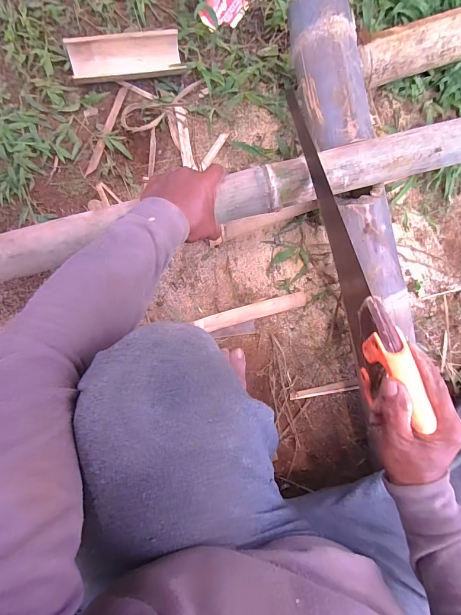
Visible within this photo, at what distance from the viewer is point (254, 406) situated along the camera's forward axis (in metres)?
0.262

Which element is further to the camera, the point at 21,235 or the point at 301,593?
the point at 21,235

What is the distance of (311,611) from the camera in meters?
0.205

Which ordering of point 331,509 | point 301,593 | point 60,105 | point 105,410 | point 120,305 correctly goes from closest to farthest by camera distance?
point 105,410, point 301,593, point 120,305, point 331,509, point 60,105

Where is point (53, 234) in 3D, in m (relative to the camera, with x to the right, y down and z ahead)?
(-0.235, -0.097, 0.440)

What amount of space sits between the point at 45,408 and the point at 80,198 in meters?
0.514

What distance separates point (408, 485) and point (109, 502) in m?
0.282

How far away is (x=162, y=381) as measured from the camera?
20.2cm

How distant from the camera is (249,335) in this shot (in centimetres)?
62.3

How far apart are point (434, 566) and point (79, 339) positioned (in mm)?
382

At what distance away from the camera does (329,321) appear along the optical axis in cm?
63.4

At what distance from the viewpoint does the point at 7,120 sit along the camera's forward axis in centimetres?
58.1

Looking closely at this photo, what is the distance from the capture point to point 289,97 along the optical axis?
662 millimetres

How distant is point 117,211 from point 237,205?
162mm

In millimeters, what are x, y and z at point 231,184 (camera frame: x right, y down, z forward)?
(1, -167, 450)

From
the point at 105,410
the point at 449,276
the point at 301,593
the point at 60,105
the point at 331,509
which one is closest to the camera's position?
the point at 105,410

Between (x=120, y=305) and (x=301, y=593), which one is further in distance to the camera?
(x=120, y=305)

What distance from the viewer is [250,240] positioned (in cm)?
63.4

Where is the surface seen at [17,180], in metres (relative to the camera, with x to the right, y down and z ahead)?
(-0.366, -0.218, 0.569)

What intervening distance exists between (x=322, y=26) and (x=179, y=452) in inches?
24.24

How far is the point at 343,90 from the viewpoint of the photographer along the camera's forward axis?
1.634 feet

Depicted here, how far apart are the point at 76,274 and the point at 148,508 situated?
7.56 inches

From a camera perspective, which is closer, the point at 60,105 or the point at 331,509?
the point at 331,509
